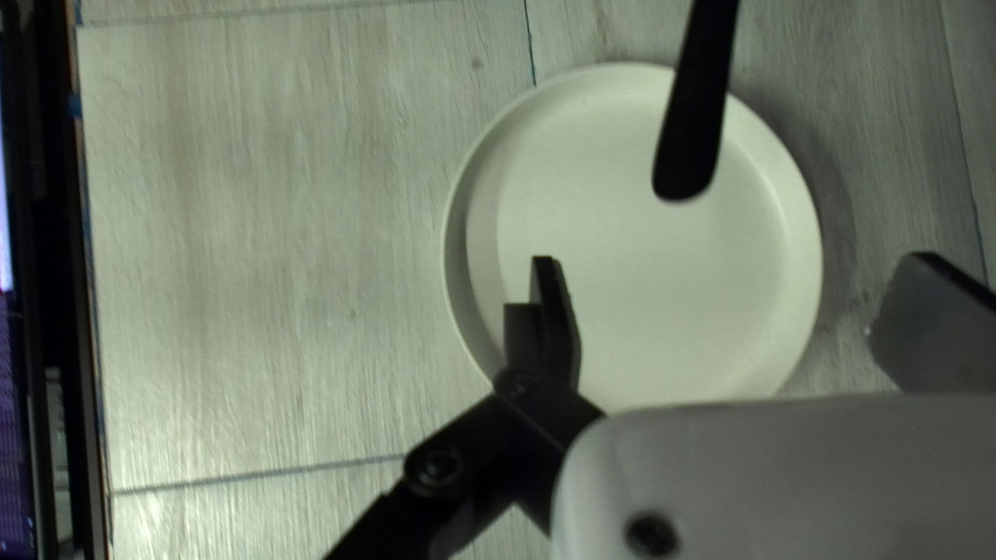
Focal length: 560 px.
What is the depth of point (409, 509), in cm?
9.5
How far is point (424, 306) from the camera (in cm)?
37.5
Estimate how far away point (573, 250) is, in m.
0.38
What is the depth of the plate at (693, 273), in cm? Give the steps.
Real size ≈ 24.7 cm
Edges: (443, 254), (816, 217)
Size in the image = √((816 - 443)² + (254 - 217)²) = 375 px
Distance = focal length · real size / size in the image = 560 · 24.7 / 375 = 36.9 cm
